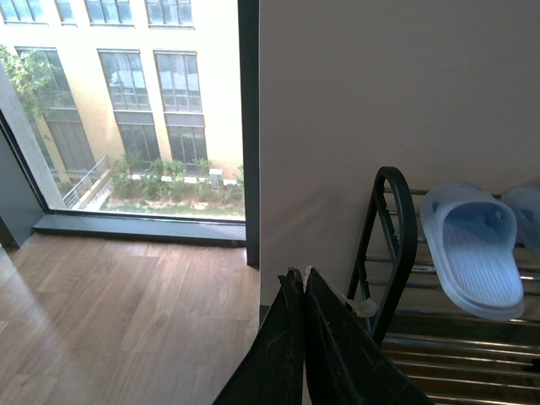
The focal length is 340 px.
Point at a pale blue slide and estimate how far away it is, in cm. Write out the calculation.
Pixel: (469, 228)
Endpoints: (432, 256), (512, 248)
Span in pixels = sqrt((512 - 432)^2 + (256 - 248)^2) = 80 px
True span: about 9.3 cm
Depth = focal length * true span / span in pixels = 340 * 9.3 / 80 = 39.5 cm
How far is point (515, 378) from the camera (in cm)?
68.4
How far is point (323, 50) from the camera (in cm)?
43.5
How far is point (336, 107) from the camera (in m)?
0.482
